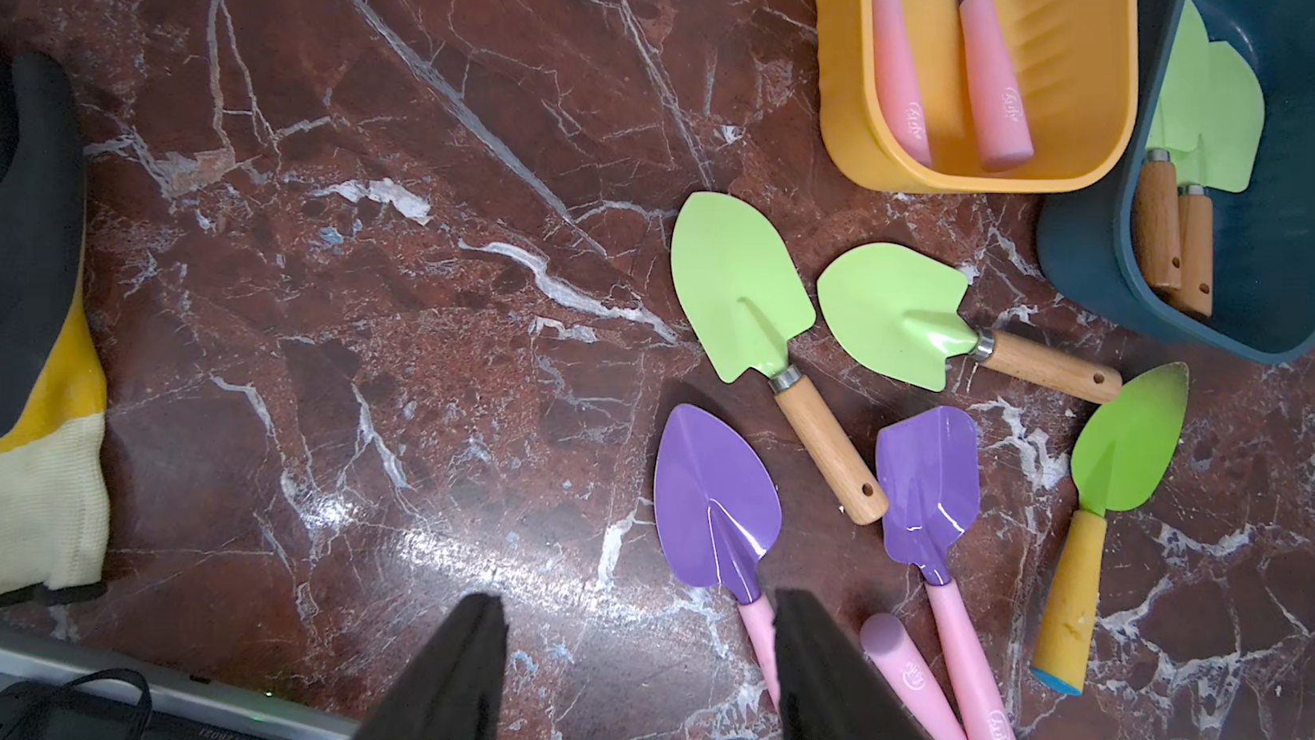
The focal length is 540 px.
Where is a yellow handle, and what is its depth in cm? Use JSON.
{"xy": [1059, 663], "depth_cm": 31.4}
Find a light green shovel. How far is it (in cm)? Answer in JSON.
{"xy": [744, 299], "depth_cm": 30.9}
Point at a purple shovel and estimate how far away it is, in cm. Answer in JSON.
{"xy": [717, 499], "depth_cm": 30.1}
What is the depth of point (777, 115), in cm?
31.6
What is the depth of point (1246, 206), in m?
0.370
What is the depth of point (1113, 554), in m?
0.366
